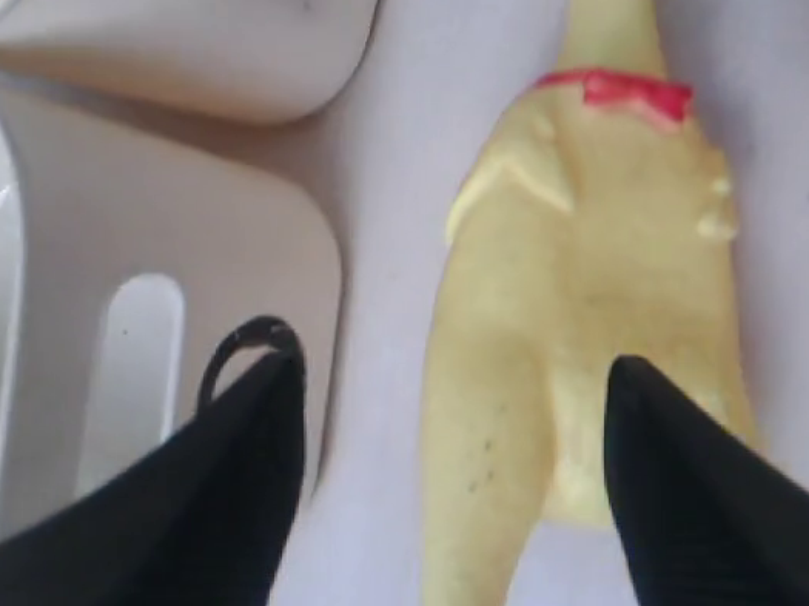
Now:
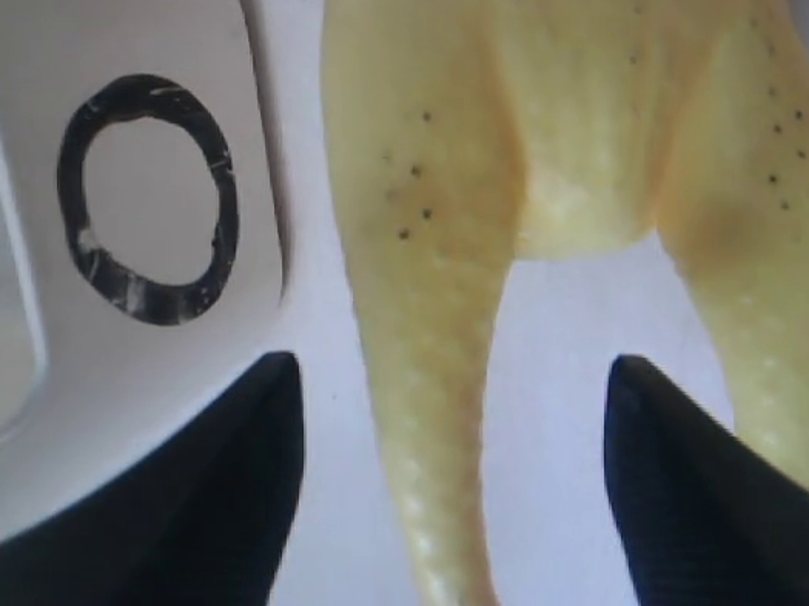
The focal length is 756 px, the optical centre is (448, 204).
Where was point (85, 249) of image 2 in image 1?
hidden
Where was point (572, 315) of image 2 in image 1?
[548, 576]
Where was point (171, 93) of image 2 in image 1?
[284, 331]
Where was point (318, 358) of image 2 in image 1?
[317, 571]
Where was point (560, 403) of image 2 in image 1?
out of view
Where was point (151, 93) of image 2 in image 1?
[272, 329]
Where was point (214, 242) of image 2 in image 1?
hidden
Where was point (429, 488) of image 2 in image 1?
out of view
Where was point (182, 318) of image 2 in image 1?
hidden
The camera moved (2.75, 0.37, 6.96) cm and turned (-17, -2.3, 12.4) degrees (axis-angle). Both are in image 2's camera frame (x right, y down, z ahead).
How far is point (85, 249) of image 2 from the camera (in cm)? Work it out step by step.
Match in image 1: hidden, so can't triangulate
Depth ~ 16.9 cm
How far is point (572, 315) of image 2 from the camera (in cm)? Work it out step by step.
Match in image 1: (548, 576)
Lens distortion: small
Without the rotation = (548, 576) rotated by (17, 2.3, -12.4) degrees = (617, 300)
Parallax in x = 617 - 572 = 45 px
Pixels from centre = 617 - 448 = 169 px
Depth = (focal length * move right - pixels from centre * move ahead) / parallax = (756 * 2.75 - 169 * 6.96) / 45 = (2079 - 1176.24) / 45 = 902.76 / 45 = 20.1 cm
